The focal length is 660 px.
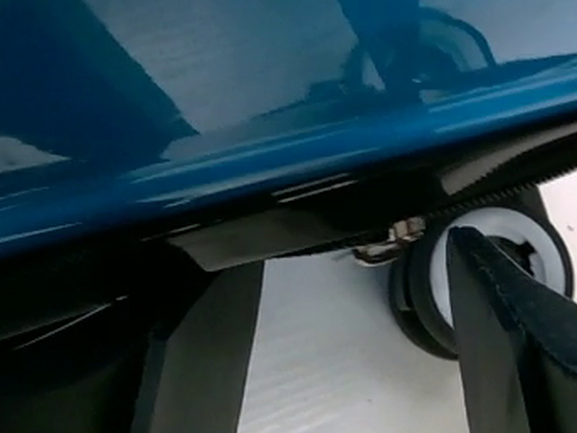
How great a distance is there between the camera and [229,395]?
4.85 inches

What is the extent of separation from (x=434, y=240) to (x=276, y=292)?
0.060 metres

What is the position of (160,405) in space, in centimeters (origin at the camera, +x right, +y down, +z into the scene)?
(-1.6, 2.3, 8.6)

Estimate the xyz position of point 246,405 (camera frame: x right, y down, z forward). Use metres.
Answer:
(-0.013, 0.063, 0.230)

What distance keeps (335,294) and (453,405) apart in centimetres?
6.2

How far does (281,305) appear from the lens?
0.785ft

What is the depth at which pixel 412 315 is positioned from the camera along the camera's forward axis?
239mm

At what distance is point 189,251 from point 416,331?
0.502 feet

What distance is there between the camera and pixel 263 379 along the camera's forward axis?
0.764 feet

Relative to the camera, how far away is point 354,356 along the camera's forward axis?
243 millimetres

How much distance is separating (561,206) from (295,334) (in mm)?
132

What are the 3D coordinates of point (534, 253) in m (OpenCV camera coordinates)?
(0.084, 0.013, 0.217)

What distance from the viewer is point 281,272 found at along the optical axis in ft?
0.794

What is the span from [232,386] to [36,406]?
71mm

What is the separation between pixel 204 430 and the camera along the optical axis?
107 millimetres

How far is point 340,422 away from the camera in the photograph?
0.237 metres

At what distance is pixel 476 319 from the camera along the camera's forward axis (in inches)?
4.08

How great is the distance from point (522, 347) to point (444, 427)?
18.2 cm
